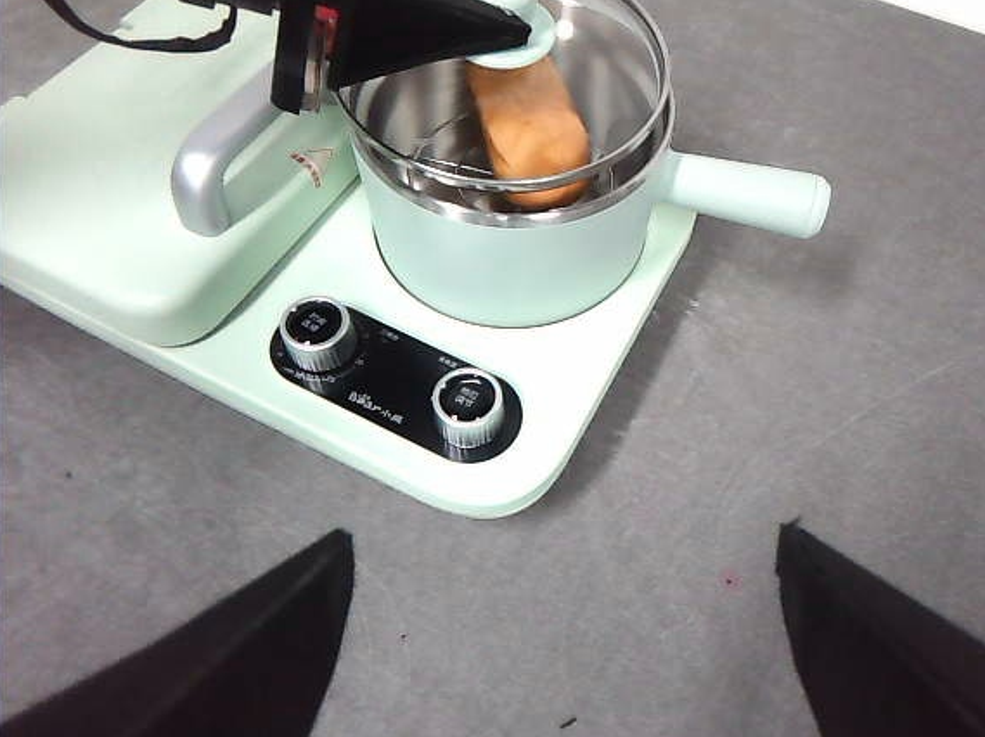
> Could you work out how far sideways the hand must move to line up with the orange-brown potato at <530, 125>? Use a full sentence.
The left/right gap between the gripper fingers and the orange-brown potato at <530, 125> measures 1.5 centimetres left.
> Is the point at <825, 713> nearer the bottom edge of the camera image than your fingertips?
Yes.
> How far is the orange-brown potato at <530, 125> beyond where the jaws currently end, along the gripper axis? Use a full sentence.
The approach depth from the fingertips to the orange-brown potato at <530, 125> is about 27.6 centimetres.
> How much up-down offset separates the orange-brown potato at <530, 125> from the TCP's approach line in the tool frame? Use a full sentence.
The TCP, moving up or down in the tool frame to center on the orange-brown potato at <530, 125>, needs to go 4.5 centimetres up.
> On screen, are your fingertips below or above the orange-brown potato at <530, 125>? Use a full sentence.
In the shot, the fingertips are below the orange-brown potato at <530, 125>.
